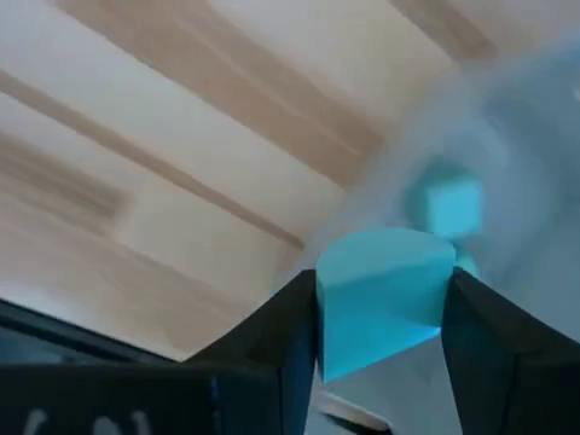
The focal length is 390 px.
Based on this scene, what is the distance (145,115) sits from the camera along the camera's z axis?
7.83 inches

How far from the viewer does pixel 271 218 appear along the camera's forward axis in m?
0.23

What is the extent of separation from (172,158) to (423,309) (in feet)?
0.51

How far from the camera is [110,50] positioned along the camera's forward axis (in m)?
0.19

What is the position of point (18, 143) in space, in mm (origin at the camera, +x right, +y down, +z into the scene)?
(-125, -34, 196)

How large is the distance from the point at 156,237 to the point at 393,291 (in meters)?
0.16

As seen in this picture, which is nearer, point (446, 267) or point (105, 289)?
point (446, 267)

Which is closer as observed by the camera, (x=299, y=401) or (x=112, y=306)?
(x=299, y=401)

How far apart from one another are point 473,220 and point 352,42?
0.12 metres

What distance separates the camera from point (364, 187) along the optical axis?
8.79 inches

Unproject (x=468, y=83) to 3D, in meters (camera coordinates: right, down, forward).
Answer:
(0.102, -0.077, 0.215)

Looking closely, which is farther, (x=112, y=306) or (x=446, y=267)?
(x=112, y=306)

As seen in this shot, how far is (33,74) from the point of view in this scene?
18.7 centimetres

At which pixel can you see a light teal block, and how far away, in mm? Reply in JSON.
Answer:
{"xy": [382, 296], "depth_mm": 90}

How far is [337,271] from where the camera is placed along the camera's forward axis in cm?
9.0

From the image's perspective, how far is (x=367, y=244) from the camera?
0.315ft

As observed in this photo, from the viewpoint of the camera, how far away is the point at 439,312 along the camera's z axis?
3.61 inches
